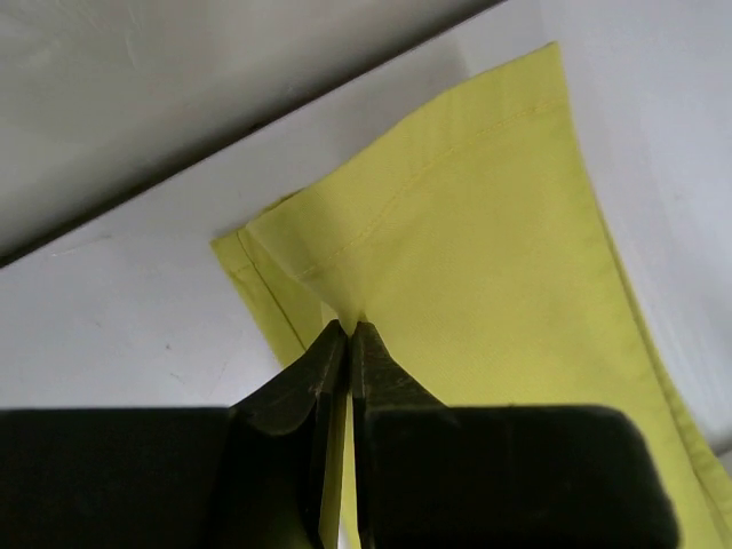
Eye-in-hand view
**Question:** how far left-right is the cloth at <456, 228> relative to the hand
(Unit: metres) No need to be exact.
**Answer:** Right: 0.05 metres.

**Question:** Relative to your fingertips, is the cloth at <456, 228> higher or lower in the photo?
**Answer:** Higher.

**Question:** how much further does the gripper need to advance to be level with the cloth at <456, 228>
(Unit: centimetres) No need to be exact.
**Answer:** 8 centimetres.

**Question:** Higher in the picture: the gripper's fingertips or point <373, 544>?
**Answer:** The gripper's fingertips.

